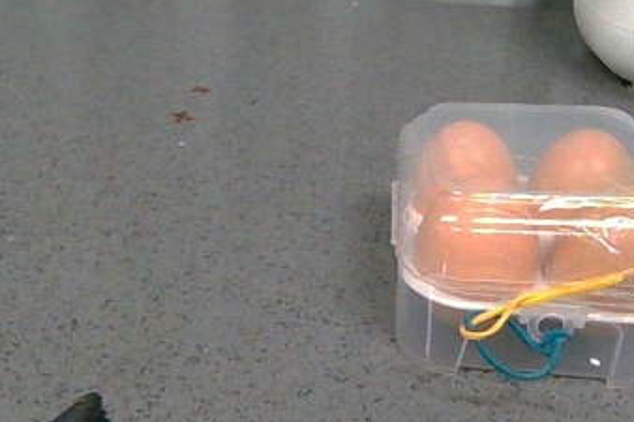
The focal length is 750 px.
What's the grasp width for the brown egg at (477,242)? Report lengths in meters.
~0.039 meters

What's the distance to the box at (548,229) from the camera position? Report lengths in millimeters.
~243 millimeters

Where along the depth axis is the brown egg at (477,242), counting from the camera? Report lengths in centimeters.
~23.7 centimeters

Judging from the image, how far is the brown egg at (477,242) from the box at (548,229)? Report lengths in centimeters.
~2.5 centimeters

